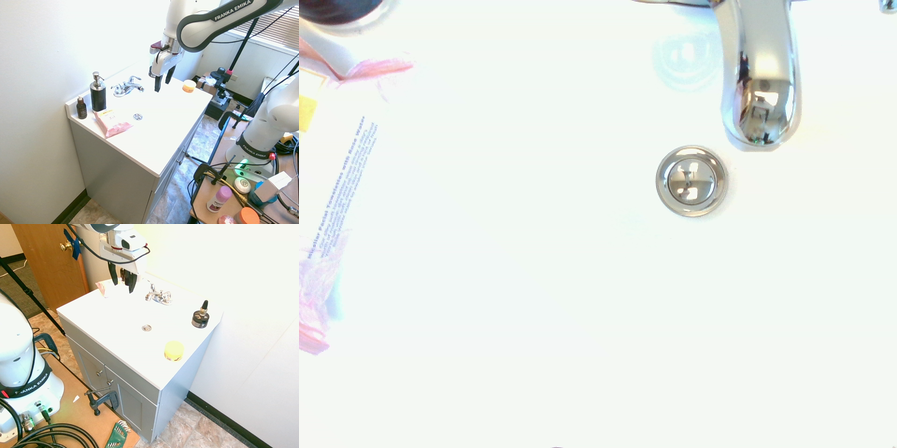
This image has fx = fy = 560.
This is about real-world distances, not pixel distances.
**need distance the spot at pixel [737, 334] to the spot at pixel [494, 159]**
distance from the spot at pixel [737, 334] to the spot at pixel [494, 159] is roughly 23.5 centimetres

**What is the distance between the camera and the round metal drain near [692, 180]?**
The depth of the round metal drain near [692, 180] is 43.9 centimetres.

**I'm wondering how far the round metal drain near [692, 180] is from the spot at pixel [319, 169].**
Between the spot at pixel [319, 169] and the round metal drain near [692, 180], the distance is 29.5 centimetres.

